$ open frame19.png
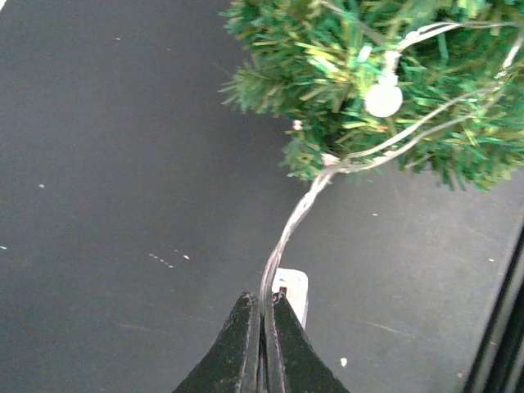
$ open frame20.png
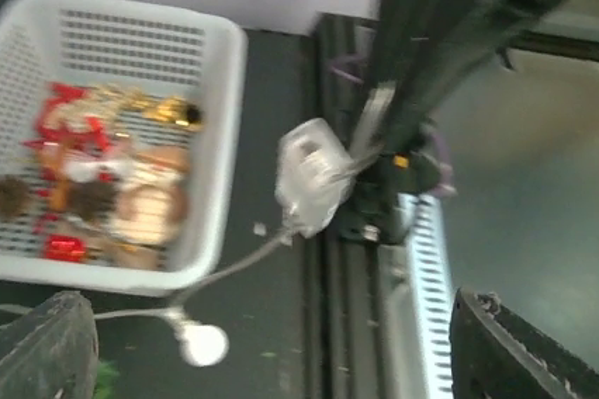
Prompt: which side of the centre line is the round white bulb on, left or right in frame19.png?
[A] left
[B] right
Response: [B]

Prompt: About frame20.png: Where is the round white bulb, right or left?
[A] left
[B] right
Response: [A]

